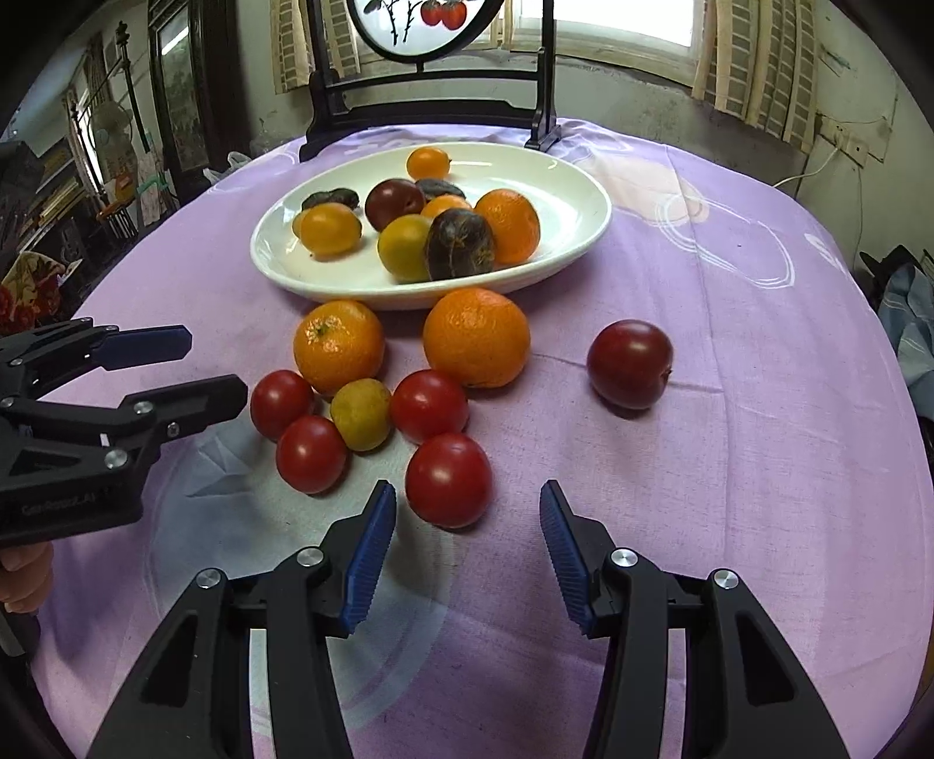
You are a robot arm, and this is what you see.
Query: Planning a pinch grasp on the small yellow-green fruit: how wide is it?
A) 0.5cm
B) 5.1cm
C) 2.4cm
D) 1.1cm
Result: C
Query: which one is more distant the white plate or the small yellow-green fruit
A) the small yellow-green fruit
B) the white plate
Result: B
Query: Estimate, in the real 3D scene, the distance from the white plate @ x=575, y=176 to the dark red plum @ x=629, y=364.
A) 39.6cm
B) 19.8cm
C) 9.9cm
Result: B
